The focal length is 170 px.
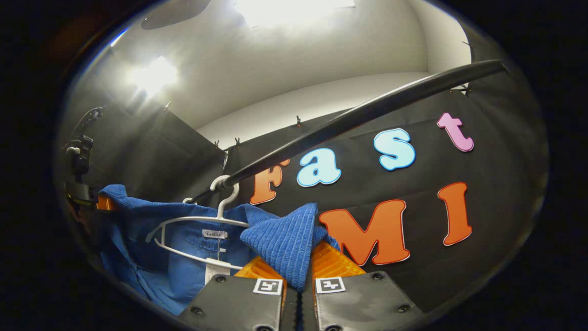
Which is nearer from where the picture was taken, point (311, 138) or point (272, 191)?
point (311, 138)

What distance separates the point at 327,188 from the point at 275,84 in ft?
6.508

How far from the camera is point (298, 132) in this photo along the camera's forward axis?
99.9 cm

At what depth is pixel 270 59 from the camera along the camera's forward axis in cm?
161.3

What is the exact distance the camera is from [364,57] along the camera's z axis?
1.406 meters

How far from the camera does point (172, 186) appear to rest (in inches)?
30.85

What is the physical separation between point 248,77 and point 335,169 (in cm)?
200.7

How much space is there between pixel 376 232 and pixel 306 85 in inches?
85.01

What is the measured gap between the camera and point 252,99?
2.244 meters

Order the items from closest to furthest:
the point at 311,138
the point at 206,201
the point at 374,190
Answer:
the point at 311,138 → the point at 374,190 → the point at 206,201

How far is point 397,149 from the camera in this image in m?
0.622

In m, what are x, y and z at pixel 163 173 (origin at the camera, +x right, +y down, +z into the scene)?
(-0.805, 0.058, 0.751)

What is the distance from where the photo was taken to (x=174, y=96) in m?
2.029

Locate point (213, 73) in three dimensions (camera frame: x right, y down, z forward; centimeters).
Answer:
(-116.8, -148.0, 174.5)

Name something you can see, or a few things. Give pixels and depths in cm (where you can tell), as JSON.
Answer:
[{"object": "white hanger", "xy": [221, 210]}, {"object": "black rail", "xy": [356, 120], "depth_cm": 12.5}]

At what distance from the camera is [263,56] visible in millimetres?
1562

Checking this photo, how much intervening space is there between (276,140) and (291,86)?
4.825 ft

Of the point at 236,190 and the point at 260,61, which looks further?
the point at 260,61
